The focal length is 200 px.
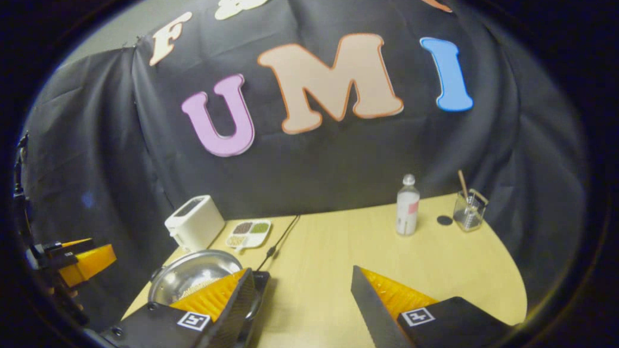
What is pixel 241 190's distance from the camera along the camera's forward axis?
0.687m

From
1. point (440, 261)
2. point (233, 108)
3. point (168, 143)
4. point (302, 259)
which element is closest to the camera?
point (440, 261)

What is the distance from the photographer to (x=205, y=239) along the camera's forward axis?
1.902ft

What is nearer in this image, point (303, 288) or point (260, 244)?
point (303, 288)

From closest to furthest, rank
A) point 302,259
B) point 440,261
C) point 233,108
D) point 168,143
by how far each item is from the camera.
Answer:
point 440,261 → point 302,259 → point 233,108 → point 168,143

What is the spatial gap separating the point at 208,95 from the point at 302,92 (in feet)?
1.032

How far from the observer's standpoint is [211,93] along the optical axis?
52.5 centimetres

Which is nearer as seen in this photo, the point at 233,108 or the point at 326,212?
the point at 233,108

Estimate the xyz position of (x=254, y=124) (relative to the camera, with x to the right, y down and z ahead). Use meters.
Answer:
(-0.169, -0.179, 0.572)

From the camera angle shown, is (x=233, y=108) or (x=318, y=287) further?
(x=233, y=108)

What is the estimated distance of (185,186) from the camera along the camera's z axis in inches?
28.05

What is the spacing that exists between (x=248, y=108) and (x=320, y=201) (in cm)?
43.3

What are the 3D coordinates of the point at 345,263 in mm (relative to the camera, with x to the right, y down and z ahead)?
(98, 263, 448)

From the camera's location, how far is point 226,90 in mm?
526

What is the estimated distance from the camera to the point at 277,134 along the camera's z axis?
58.1cm

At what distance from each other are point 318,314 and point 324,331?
5.2 cm

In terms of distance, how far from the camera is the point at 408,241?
0.464 meters

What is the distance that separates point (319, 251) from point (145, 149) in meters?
0.944

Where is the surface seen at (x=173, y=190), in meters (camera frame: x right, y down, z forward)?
(-0.637, 0.074, 0.732)

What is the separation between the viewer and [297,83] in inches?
19.83

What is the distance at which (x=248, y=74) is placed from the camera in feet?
1.647

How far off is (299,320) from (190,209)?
588mm

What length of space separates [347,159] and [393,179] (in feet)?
0.586
